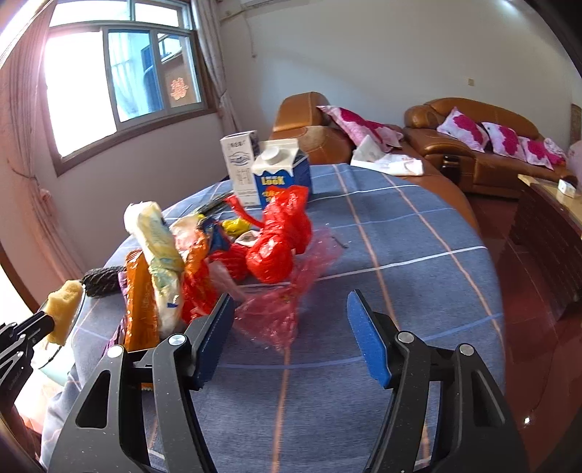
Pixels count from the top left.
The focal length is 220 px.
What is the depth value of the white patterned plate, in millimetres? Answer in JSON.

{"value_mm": null}

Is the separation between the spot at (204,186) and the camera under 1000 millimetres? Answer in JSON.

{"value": false}

